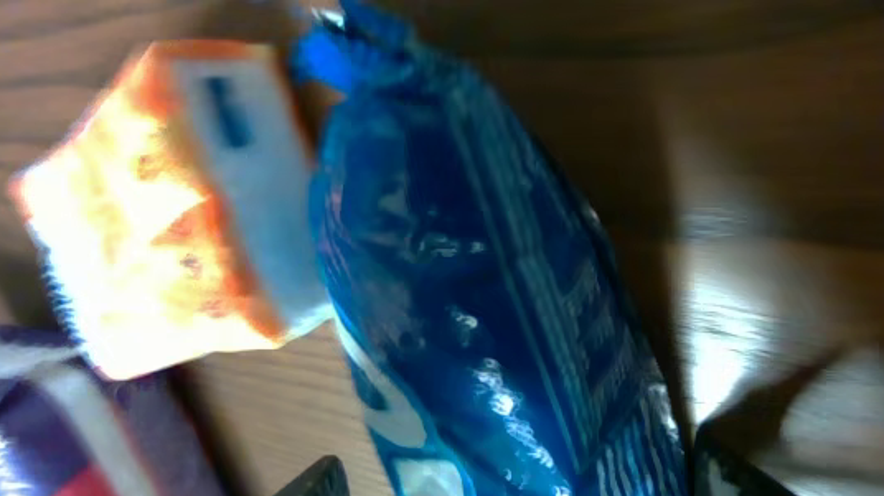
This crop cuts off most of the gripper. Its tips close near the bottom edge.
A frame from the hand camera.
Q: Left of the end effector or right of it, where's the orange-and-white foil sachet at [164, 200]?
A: left
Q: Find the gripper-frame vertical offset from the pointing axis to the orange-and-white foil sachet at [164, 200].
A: 1.9 inches up
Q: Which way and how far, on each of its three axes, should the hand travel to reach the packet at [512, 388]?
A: 0.0 inches right / 1.2 inches up / 0.5 inches back
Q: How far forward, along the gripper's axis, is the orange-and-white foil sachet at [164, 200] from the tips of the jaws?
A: around 0.6 inches
